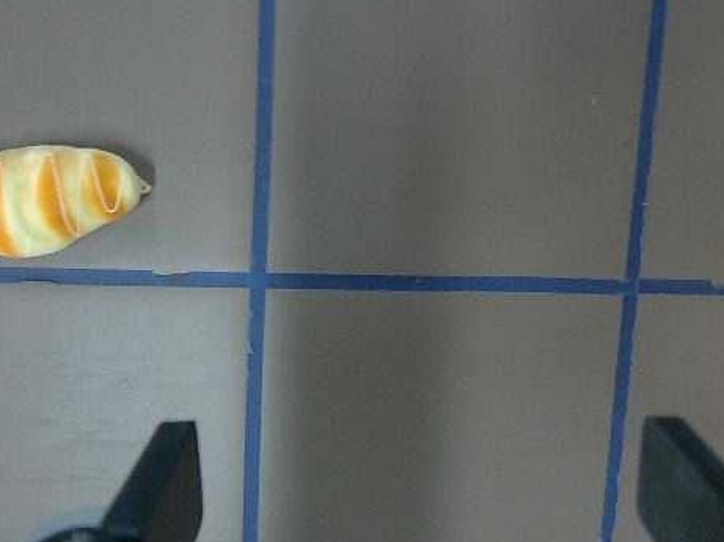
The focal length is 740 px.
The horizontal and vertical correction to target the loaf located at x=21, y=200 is 21 centimeters left and 2 centimeters up.
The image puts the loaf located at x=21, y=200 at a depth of 40 centimeters.
